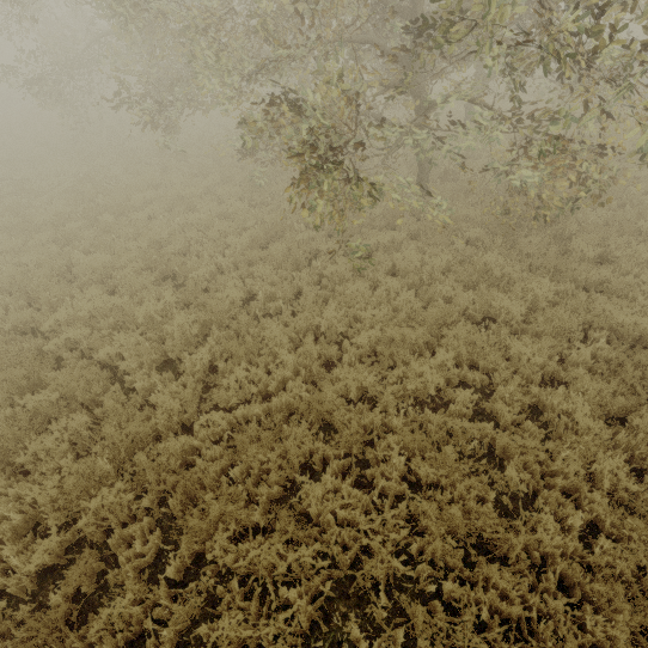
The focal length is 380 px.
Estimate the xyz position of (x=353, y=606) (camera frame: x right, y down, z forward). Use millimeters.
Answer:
(312, 3030, 4283)

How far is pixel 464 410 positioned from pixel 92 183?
1432cm

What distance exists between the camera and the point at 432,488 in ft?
15.1

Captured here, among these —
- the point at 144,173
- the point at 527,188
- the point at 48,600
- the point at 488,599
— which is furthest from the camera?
the point at 144,173

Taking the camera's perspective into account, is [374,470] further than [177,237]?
No

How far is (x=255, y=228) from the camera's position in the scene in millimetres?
10226

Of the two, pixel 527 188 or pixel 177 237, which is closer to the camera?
pixel 527 188

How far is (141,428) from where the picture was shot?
558cm

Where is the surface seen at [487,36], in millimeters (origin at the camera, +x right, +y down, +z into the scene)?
(1899, -3355, 4301)

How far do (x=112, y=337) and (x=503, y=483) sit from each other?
668 cm

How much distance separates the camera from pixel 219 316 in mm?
7472

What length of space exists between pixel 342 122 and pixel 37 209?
11.4 meters

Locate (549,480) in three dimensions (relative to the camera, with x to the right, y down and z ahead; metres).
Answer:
(2.75, 1.89, 4.80)

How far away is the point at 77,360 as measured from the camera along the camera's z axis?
7322 millimetres

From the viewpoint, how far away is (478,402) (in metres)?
5.94

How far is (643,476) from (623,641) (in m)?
2.14

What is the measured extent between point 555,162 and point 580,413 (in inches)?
165

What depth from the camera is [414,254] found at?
7986 millimetres

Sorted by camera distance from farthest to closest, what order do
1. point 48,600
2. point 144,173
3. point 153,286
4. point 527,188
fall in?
point 144,173, point 153,286, point 527,188, point 48,600

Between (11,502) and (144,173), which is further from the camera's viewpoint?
(144,173)

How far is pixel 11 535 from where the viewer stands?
4906 millimetres

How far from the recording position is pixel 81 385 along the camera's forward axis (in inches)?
248

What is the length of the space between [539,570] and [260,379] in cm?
437
